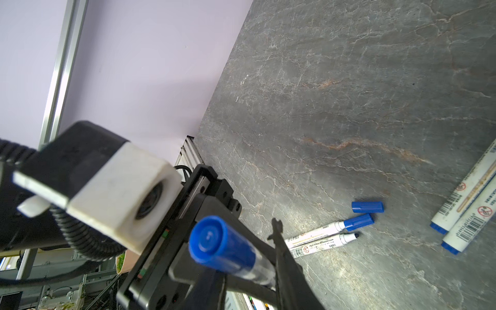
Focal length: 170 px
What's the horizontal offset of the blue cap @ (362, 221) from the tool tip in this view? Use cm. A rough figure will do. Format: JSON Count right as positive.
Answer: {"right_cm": 15}
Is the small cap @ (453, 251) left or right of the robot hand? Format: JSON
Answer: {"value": "right"}
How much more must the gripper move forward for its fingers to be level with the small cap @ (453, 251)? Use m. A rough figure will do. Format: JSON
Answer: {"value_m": 0.05}
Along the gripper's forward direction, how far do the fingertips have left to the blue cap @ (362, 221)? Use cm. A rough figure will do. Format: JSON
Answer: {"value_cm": 10}
